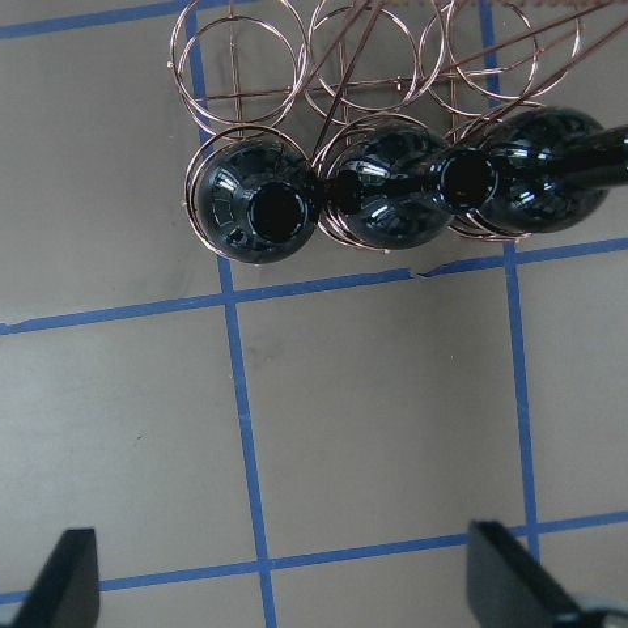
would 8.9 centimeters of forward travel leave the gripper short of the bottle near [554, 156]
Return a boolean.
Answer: True
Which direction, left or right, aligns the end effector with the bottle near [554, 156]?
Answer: Right
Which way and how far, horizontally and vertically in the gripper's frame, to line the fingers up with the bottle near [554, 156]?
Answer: Right 15.8 centimeters / up 12.3 centimeters
